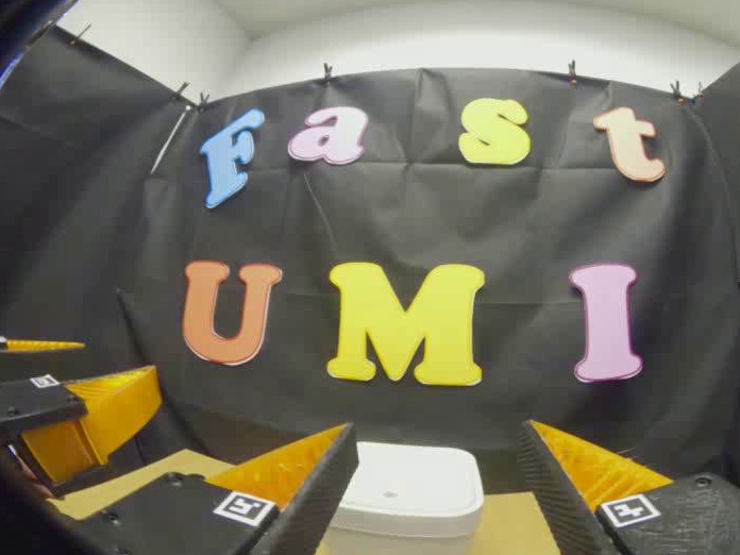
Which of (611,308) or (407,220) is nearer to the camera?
(611,308)

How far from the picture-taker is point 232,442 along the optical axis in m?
0.75

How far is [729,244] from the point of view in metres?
0.48

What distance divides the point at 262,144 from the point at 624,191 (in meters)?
1.01

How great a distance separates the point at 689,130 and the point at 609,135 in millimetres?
310

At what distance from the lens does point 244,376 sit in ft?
2.54

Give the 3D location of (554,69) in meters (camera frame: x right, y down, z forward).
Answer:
(0.532, -0.764, 0.765)

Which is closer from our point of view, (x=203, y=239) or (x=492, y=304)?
(x=492, y=304)

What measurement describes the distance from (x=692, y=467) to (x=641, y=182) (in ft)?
2.91

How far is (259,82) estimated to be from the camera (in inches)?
43.06

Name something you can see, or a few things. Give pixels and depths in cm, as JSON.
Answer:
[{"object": "white desktop garbage bin", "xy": [406, 518], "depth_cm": 25.5}]

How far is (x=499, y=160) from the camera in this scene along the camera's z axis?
75.7 cm

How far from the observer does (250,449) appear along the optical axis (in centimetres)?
73.8

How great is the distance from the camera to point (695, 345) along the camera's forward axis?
0.50 metres

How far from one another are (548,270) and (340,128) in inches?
27.36

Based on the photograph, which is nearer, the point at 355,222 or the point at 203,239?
the point at 355,222

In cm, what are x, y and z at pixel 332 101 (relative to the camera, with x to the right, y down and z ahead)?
(-14.4, -60.1, 90.8)

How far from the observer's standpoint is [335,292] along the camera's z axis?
31.03 inches
